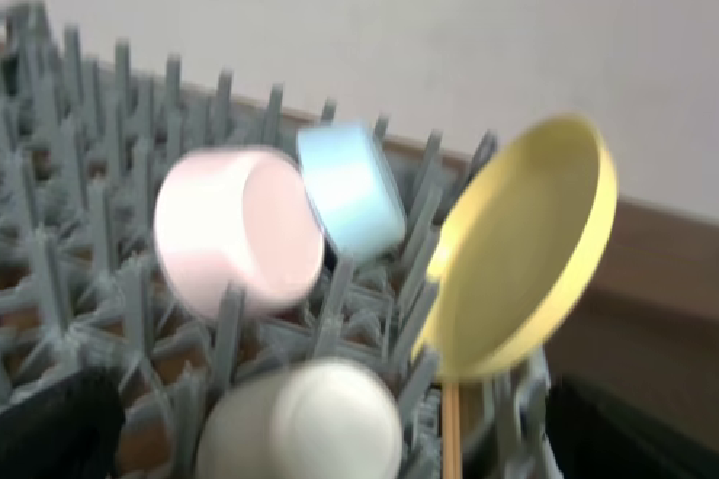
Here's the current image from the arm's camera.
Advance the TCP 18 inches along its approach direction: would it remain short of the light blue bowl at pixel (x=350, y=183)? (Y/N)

N

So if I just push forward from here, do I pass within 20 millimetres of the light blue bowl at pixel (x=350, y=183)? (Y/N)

N

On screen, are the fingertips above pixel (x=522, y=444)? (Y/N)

Y

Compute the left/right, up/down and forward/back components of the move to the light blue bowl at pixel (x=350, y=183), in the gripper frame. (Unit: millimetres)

right 12 millimetres, down 39 millimetres, forward 222 millimetres

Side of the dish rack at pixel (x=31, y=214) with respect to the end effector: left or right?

left

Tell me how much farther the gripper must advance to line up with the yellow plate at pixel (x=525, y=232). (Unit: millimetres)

approximately 204 millimetres

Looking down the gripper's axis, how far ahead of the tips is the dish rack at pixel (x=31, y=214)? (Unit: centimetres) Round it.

approximately 21 centimetres

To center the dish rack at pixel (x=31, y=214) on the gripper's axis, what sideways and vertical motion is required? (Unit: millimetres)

left 197 millimetres, down 55 millimetres

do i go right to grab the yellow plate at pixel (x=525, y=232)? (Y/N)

Y

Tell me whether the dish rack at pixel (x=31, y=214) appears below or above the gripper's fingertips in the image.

above

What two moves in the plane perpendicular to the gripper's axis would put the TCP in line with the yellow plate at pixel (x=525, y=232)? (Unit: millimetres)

right 125 millimetres, down 66 millimetres

